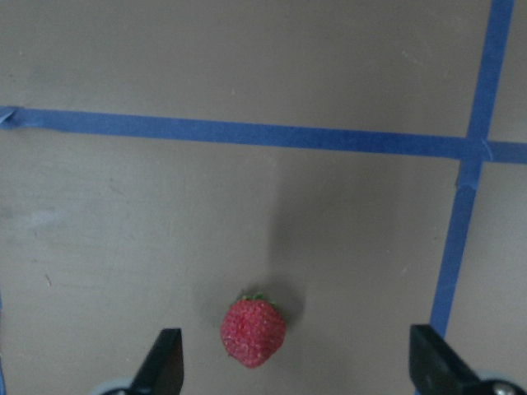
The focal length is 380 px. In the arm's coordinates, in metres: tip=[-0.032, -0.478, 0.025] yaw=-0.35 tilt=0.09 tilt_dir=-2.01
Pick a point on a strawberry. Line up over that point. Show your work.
Strawberry: at (253, 327)
Spot straight below the gripper: (289, 295)
Offset right in the picture ≈ -0.018 m
Offset up in the picture ≈ -0.004 m
Picture right, in the arm's axes = (cos(yaw), sin(yaw)) = (cos(-0.35), sin(-0.35)) = (0.939, -0.343)
Picture up, in the arm's axes = (-sin(yaw), cos(yaw)) = (0.343, 0.939)
Move = offset right * picture right + offset up * picture up = -0.018 * (0.939, -0.343) + (-0.004) * (0.343, 0.939) = (-0.018, 0.002) m
Target = tip + move = (-0.032, -0.478) + (-0.018, 0.002) = (-0.050, -0.476) m
Length of the move = sqrt((-0.018)^2 + 0.002^2) = 0.018 m
Lined up already (within 0.02 m)? 0.018 < 0.02, so yes
